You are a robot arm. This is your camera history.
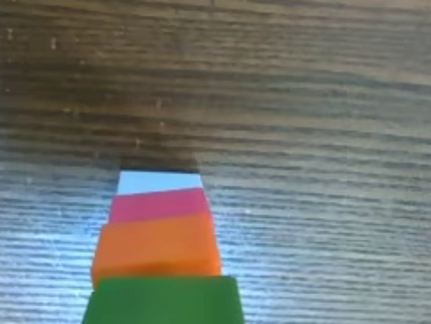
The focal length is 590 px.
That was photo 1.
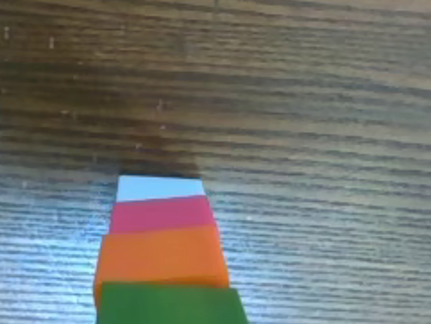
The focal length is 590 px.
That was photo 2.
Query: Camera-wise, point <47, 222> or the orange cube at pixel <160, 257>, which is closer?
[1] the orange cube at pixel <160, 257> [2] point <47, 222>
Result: 1
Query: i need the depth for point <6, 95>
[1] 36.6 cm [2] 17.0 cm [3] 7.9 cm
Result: 2
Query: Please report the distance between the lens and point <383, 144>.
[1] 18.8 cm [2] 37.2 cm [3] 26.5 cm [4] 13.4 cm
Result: 1
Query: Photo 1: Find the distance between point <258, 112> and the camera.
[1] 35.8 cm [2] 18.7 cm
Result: 2
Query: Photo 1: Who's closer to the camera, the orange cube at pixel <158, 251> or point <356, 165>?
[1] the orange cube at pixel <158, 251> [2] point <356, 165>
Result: 1
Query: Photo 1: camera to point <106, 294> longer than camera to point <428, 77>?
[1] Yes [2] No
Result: 2
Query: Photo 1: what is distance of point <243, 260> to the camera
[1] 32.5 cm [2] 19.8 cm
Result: 2
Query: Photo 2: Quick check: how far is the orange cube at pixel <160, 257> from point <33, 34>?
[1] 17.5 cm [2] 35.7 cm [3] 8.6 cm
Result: 3
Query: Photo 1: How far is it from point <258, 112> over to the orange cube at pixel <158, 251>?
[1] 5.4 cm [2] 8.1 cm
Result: 2
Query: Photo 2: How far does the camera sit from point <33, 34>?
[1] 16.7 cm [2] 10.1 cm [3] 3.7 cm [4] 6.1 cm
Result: 1
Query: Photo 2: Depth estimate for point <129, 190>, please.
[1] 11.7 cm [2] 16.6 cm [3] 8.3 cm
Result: 2
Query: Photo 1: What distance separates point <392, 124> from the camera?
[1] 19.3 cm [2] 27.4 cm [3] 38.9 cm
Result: 1
